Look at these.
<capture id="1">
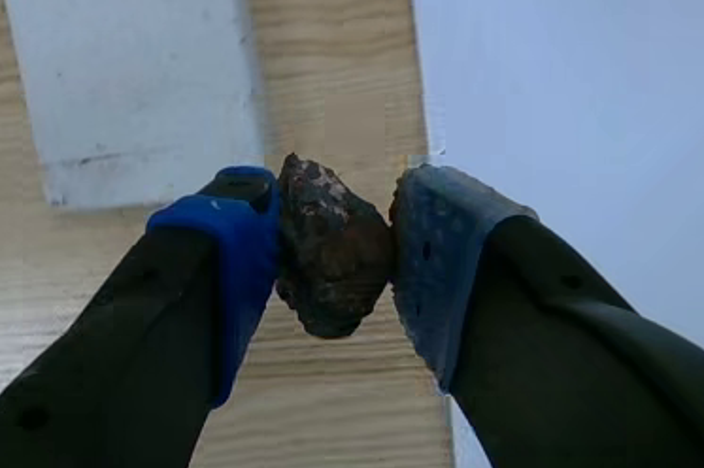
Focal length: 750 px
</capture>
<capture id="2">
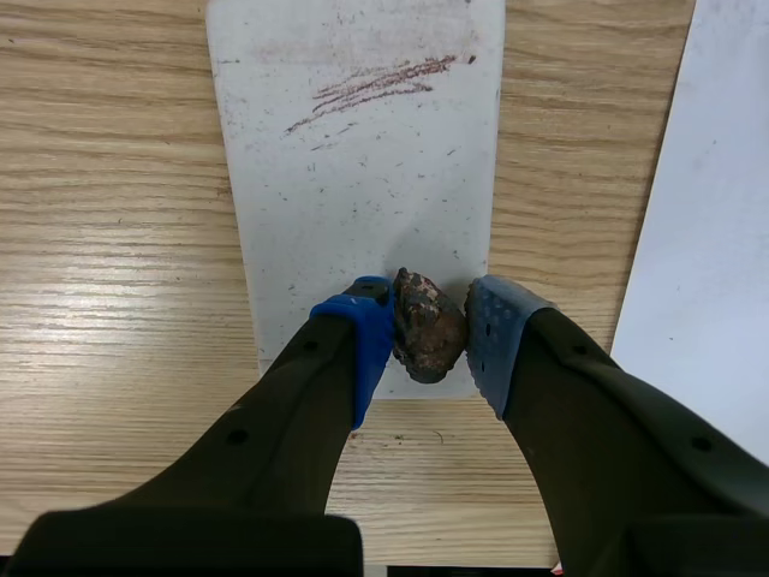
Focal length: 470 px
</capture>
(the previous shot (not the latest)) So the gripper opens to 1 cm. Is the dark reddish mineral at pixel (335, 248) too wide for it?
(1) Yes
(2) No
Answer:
(1)
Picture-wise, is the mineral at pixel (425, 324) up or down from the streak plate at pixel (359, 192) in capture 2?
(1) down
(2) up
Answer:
(1)
